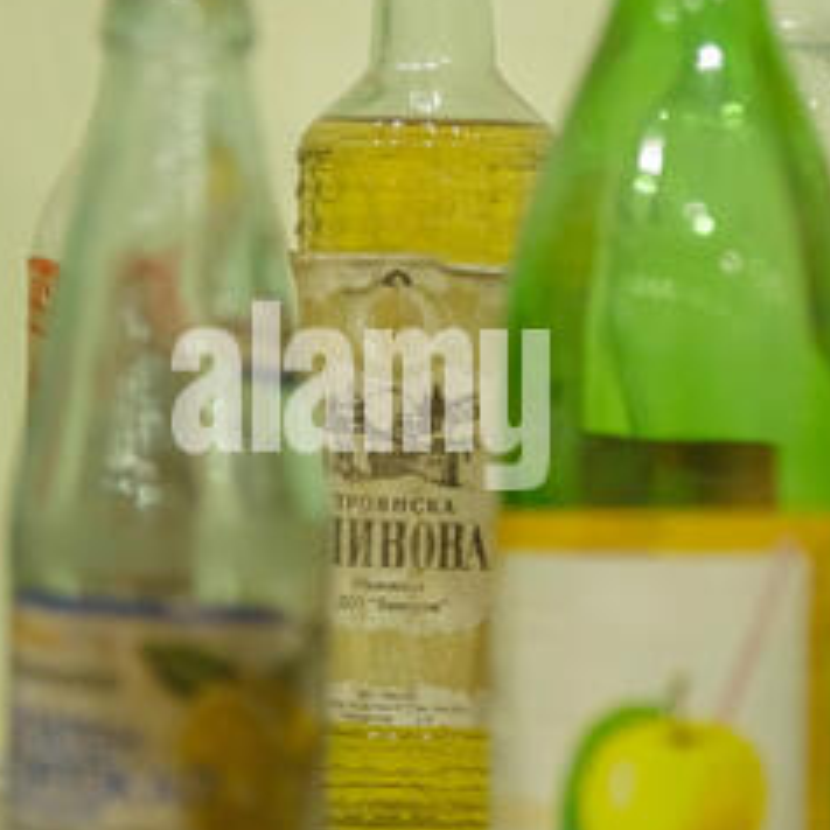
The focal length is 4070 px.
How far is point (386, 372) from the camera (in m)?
0.980
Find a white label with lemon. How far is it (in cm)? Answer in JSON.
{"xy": [667, 740], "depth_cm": 77.6}
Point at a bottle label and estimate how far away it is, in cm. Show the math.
Pixel: (407, 506)
Edge pixels: (397, 257), (415, 726)
Size in pixels = sqrt((415 - 397)^2 + (726 - 257)^2) = 469 px
Actual size: about 11.3 cm
Depth = focal length * actual size / size in pixels = 4070 * 11.3 / 469 = 98.1 cm
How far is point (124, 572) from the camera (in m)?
0.769
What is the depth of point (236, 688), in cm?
76.1
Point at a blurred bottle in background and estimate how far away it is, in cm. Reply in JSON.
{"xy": [166, 593], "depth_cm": 76.6}
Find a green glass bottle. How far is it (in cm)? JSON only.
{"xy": [684, 520], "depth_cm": 77.7}
